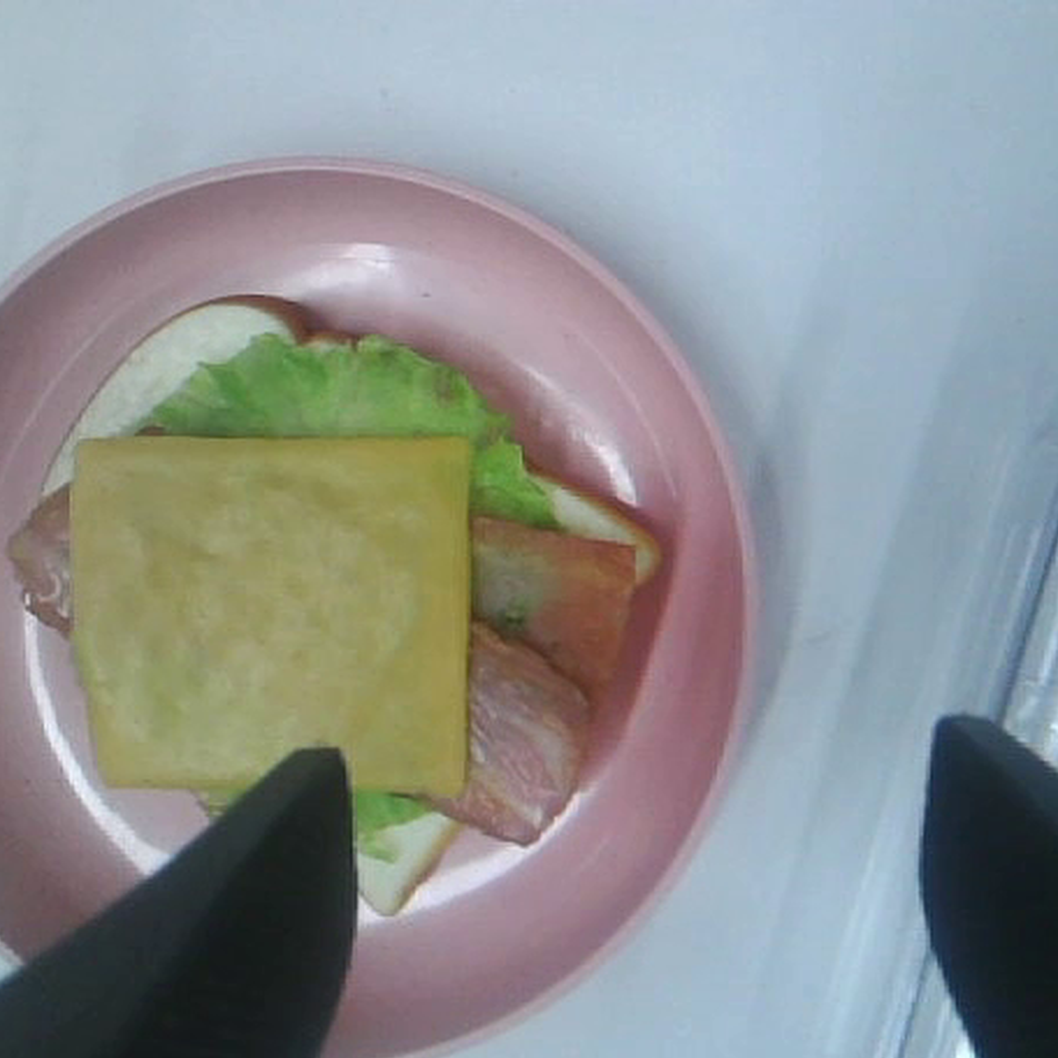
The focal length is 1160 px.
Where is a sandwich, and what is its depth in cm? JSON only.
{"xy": [288, 544], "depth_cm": 26.1}
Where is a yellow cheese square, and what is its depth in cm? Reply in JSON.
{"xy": [274, 590], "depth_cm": 26.2}
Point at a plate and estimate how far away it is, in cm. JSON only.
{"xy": [414, 256], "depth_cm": 28.1}
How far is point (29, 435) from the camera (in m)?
0.284
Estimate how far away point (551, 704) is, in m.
0.254
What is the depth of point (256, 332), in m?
0.269
